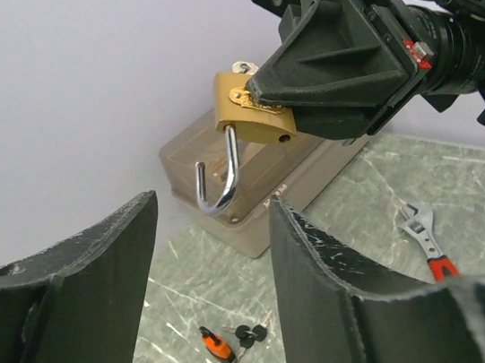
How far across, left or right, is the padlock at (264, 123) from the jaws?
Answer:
Right: 0.9 inches.
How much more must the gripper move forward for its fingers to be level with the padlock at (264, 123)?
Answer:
1.6 inches.
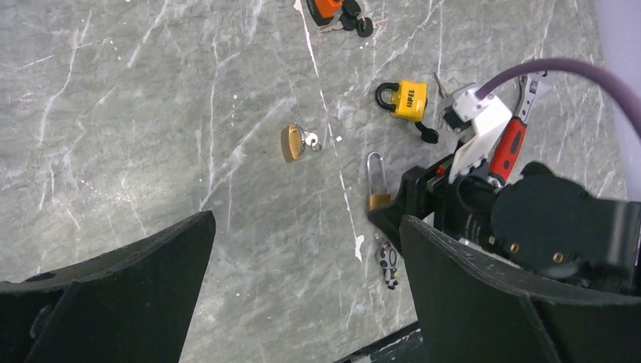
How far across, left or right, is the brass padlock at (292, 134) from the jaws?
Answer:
Left: 0.9 inches.
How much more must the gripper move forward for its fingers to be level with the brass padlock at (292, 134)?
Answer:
6.8 inches.
